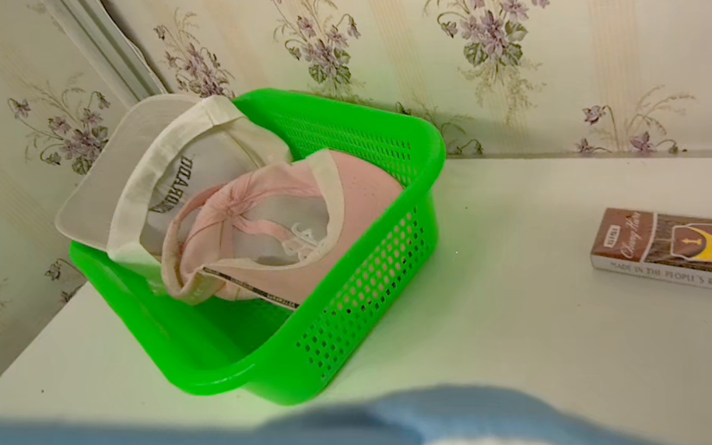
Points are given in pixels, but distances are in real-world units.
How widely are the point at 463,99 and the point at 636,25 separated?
187 mm

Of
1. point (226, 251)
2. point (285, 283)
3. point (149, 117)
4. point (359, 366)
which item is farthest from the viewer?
point (149, 117)

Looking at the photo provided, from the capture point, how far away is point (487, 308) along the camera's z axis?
0.41 m

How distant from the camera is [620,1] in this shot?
40.0 centimetres

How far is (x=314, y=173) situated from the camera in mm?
569

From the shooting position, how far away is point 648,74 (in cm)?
42.3

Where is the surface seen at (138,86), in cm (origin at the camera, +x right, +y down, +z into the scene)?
(-30.5, -18.3, 80.3)

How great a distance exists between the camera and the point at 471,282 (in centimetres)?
43.5

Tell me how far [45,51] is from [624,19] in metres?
0.70

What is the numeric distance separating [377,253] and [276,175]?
23.4cm

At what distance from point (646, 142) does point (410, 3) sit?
0.856 ft

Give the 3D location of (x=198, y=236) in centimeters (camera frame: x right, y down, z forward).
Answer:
(-15.3, 1.3, 55.8)

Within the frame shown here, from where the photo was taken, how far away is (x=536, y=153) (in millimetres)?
537

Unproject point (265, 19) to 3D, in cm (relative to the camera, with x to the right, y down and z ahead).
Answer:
(-10.0, -22.2, 62.7)

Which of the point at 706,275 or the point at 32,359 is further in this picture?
the point at 32,359

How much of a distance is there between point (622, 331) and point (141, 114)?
56.3 cm

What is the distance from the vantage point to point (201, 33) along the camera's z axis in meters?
0.70

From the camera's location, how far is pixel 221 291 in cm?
52.5

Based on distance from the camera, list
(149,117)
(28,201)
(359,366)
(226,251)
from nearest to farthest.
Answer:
1. (359,366)
2. (226,251)
3. (149,117)
4. (28,201)

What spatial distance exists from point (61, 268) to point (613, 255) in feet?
2.29

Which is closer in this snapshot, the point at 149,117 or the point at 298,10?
the point at 298,10

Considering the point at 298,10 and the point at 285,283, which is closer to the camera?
the point at 285,283

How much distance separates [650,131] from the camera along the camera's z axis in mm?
453
